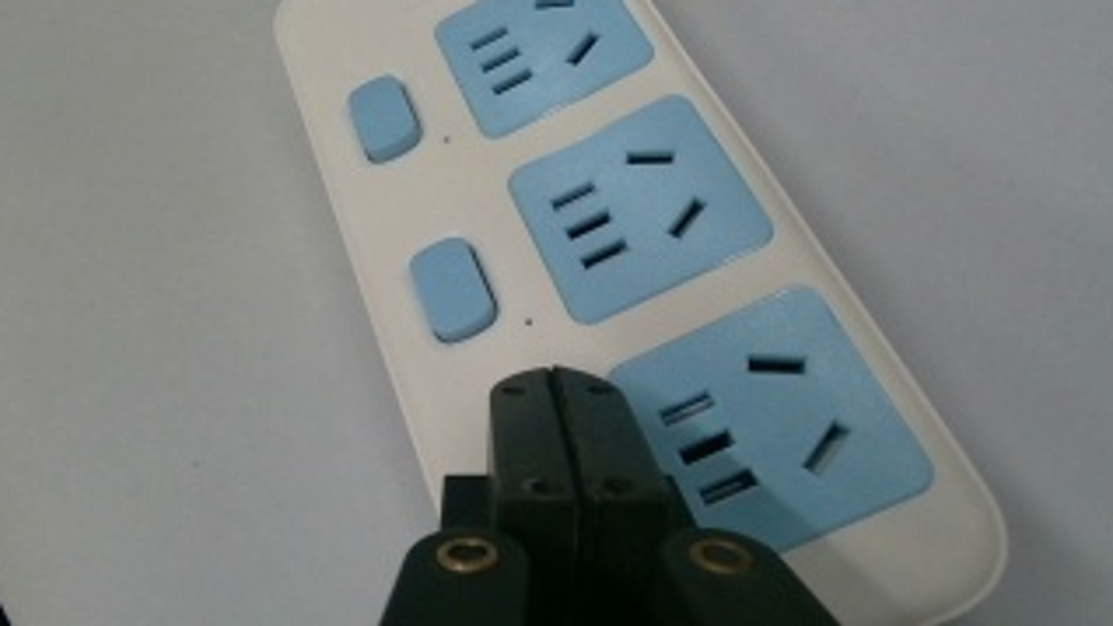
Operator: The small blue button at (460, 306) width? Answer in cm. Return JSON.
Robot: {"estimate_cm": 1.2}
